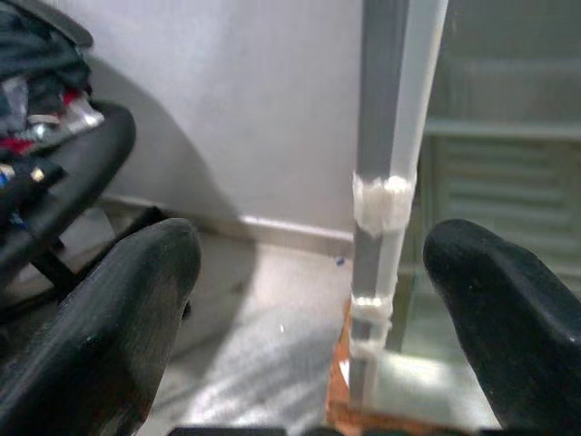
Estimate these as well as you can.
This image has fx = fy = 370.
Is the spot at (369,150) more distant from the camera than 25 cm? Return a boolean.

false

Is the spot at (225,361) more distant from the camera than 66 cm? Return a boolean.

true

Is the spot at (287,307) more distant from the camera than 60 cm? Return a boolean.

true

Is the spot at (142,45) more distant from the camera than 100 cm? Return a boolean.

false

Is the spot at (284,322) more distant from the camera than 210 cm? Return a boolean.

false

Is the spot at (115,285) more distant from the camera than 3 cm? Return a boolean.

true

